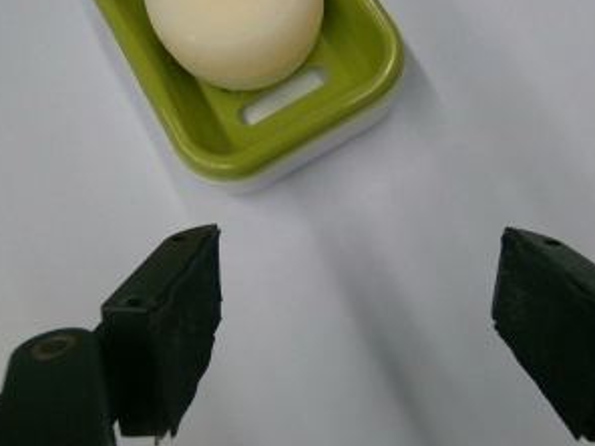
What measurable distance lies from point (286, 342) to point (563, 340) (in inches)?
4.70

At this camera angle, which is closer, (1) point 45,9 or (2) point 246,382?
(2) point 246,382

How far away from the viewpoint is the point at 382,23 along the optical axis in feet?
0.522

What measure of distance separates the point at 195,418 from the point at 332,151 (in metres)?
0.124

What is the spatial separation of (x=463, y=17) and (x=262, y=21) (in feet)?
0.329

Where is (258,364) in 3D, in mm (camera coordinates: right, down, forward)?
(-16, 57, 178)

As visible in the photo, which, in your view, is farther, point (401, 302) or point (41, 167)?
point (41, 167)

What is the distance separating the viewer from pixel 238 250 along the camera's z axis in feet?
0.613

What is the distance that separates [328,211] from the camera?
7.30 inches

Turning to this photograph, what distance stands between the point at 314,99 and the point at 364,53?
2.7 cm

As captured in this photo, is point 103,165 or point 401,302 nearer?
point 401,302

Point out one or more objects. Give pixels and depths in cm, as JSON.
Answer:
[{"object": "green soap dish", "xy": [352, 65], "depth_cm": 18.2}, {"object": "round cream soap", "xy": [234, 25], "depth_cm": 15.2}]

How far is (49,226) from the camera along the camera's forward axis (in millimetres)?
198

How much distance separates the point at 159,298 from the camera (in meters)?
0.069

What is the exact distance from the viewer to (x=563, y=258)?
7.9 cm

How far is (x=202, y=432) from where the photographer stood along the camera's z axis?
0.578 feet

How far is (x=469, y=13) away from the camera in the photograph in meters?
0.194

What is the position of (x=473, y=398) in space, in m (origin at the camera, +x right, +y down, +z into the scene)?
(0.070, 0.070, 0.170)
